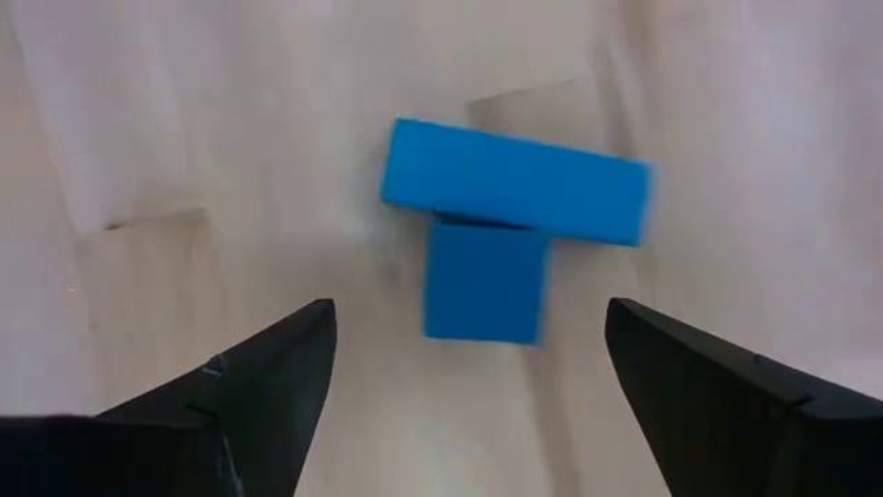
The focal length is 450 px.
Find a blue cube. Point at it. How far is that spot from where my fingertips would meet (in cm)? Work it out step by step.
Where the fingertips would meet: pixel (483, 323), depth ≈ 10.9 cm
Blue cube: pixel (486, 261), depth ≈ 11.0 cm
Ahead = object depth - fingertip depth = 11.0 - 10.9 = 0.1 cm
Right of the fingertips ≈ 0.1 cm
Down from the fingertips ≈ -1.5 cm
Straight-line distance = √(ahead² + right² + down²) = √(0.1² + 0.1² + (-1.5)²) = 1.5 cm
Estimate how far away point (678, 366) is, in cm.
8.1
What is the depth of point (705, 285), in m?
0.141
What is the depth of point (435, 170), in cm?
12.2
